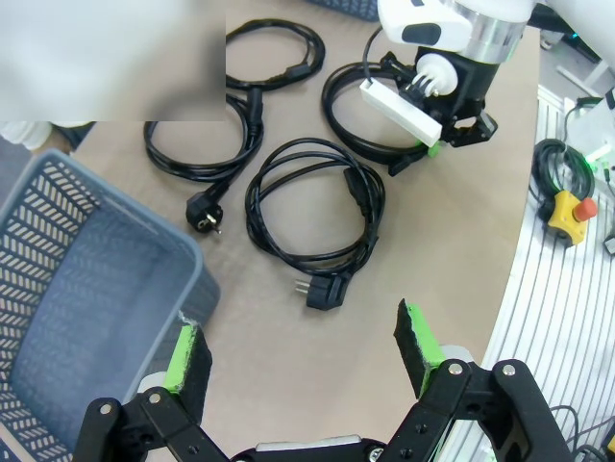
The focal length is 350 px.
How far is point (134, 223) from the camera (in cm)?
34.2
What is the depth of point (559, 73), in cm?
160.0
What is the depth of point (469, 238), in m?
0.397
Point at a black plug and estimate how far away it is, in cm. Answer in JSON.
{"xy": [325, 291], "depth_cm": 33.9}
